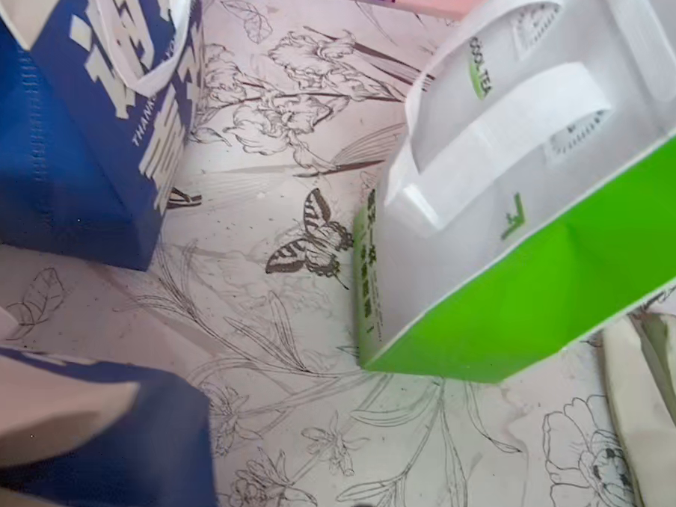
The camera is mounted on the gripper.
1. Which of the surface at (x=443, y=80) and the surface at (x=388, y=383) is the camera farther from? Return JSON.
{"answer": "surface at (x=388, y=383)"}
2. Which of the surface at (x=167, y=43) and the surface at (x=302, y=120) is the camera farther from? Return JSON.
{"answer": "surface at (x=302, y=120)"}
